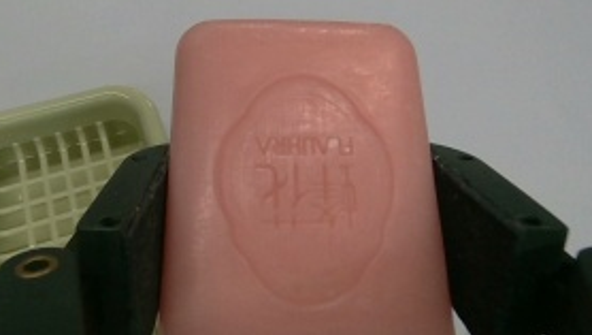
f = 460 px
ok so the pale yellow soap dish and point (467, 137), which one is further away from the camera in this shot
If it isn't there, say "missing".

In terms of distance to the camera, between the pale yellow soap dish and point (467, 137) the larger belongs to point (467, 137).

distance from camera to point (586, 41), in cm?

The camera depth at point (586, 41) is 28.5 cm.

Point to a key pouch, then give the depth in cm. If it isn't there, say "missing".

missing

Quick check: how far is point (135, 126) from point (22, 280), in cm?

Straight-line distance, point (135, 126) to point (22, 280): 13.8 cm.

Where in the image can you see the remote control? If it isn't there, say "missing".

missing

